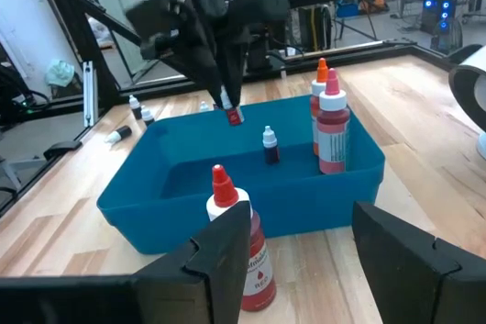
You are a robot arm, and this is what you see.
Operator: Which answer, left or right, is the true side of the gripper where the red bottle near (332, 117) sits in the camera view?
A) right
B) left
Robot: A
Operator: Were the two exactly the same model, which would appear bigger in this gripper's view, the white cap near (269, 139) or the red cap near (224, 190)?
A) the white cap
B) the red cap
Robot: B
